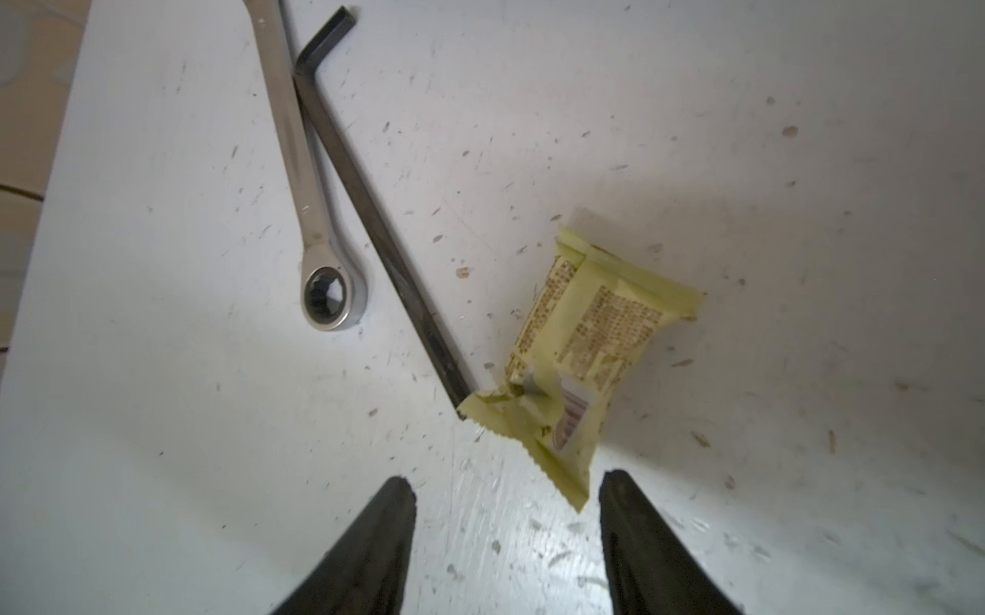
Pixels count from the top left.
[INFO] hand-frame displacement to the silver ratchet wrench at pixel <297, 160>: 10.7 cm left / 6.9 cm up / 12.9 cm forward
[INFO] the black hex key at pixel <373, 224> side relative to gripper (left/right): left
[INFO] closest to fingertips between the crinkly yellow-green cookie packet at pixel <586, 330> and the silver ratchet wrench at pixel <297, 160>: the crinkly yellow-green cookie packet
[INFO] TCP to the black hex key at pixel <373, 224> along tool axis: 9.9 cm
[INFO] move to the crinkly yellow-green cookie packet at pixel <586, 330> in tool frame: 2.9 cm right / 2.6 cm up / 4.0 cm forward
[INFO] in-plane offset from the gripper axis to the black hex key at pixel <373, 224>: 6.1 cm left / 4.5 cm up
